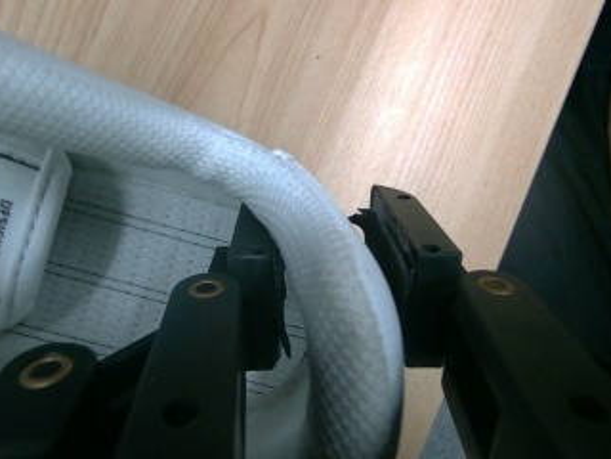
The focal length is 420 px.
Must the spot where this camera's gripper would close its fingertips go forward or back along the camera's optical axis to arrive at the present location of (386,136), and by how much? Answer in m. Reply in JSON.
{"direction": "forward", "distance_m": 0.049}

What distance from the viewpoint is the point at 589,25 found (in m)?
0.17

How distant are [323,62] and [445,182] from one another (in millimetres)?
67

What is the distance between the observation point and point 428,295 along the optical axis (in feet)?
0.27

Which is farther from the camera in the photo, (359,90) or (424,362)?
(359,90)

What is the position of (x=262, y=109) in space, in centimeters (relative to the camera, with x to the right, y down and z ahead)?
(-1.6, -4.4, 15.2)

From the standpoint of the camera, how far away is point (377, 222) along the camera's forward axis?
104 millimetres

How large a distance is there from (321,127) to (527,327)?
4.30 inches

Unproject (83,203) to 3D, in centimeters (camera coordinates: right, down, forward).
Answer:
(-7.6, -0.9, 13.9)

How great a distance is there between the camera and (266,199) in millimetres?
90

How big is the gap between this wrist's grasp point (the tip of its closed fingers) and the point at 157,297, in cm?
6.7

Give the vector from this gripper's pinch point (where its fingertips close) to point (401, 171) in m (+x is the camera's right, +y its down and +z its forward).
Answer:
(0.030, -0.025, 0.050)

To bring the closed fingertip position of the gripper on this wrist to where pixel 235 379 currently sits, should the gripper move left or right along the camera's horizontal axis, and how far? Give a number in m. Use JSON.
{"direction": "left", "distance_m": 0.017}

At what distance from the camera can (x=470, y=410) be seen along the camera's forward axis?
7.2 centimetres

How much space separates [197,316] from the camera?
0.224 feet

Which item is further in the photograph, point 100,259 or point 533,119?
point 533,119

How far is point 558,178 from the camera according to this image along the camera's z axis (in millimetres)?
260

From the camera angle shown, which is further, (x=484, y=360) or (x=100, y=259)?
(x=100, y=259)

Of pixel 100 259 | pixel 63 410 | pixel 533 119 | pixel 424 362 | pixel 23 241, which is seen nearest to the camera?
pixel 63 410

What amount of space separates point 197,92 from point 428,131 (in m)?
0.09

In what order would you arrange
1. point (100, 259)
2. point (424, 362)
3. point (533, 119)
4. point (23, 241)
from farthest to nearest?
point (533, 119) → point (100, 259) → point (23, 241) → point (424, 362)

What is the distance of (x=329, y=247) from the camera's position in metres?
0.08

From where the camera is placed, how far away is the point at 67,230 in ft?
0.46

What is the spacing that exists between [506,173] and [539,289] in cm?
12.5

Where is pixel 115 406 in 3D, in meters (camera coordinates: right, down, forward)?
(-0.030, 0.028, 0.064)

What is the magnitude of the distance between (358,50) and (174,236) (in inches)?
3.80
